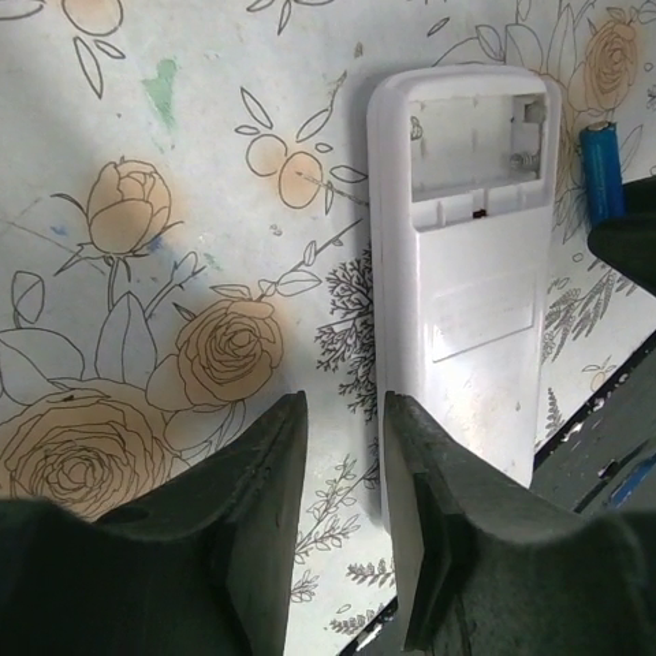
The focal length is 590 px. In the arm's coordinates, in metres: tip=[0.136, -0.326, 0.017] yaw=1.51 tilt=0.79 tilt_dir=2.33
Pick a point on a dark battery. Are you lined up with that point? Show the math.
Dark battery: pixel (599, 135)
Going straight down, the gripper lands at: (321, 395)
Offset right in the picture ≈ 0.096 m
Offset up in the picture ≈ 0.066 m
Picture right, in the arm's axes = (cos(yaw), sin(yaw)) = (cos(1.51), sin(1.51)) = (0.061, 0.998)
Picture up, in the arm's axes = (-sin(yaw), cos(yaw)) = (-0.998, 0.061)
Move = offset right · picture right + offset up · picture up = 0.096 · (0.061, 0.998) + 0.066 · (-0.998, 0.061) = (-0.060, 0.100) m
New position = tip + move = (0.136, -0.326) + (-0.060, 0.100) = (0.076, -0.226) m
Distance to move = √((-0.060)² + 0.100²) = 0.117 m
Lined up (within 0.02 m)? 0.117 ≥ 0.02, so no
